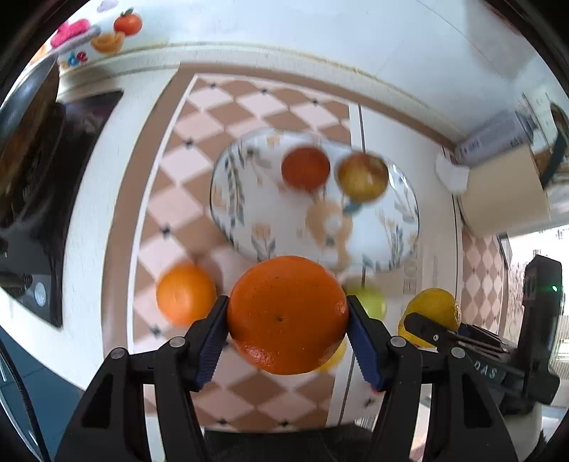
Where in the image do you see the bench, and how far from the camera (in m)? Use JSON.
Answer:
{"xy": [107, 227], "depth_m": 0.209}

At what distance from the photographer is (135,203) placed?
0.222 m

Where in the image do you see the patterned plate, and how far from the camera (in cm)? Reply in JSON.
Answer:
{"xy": [249, 227], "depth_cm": 23.8}

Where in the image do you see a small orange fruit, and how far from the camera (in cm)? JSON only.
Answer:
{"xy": [306, 170], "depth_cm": 21.5}

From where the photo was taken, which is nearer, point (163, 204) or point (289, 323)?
point (289, 323)

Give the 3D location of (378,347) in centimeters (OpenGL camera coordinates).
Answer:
(3.5, -4.0, -7.0)

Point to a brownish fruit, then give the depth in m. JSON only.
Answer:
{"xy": [363, 176], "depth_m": 0.222}

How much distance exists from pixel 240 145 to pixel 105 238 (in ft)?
0.687

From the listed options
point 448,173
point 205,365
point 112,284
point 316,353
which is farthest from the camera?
point 448,173

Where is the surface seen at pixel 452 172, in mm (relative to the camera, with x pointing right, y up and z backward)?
(343, 142, -336)

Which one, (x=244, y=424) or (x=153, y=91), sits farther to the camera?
(x=153, y=91)

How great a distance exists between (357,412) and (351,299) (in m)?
0.274

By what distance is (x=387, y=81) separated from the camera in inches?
11.23

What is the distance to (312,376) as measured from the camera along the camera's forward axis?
238 mm

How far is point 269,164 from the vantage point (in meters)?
0.256

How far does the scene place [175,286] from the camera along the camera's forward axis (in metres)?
0.179

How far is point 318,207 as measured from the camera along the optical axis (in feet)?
0.861

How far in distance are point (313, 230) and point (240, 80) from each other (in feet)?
0.887

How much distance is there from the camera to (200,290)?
189 millimetres

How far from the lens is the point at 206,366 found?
0.069 metres

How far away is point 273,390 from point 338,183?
26.9 centimetres
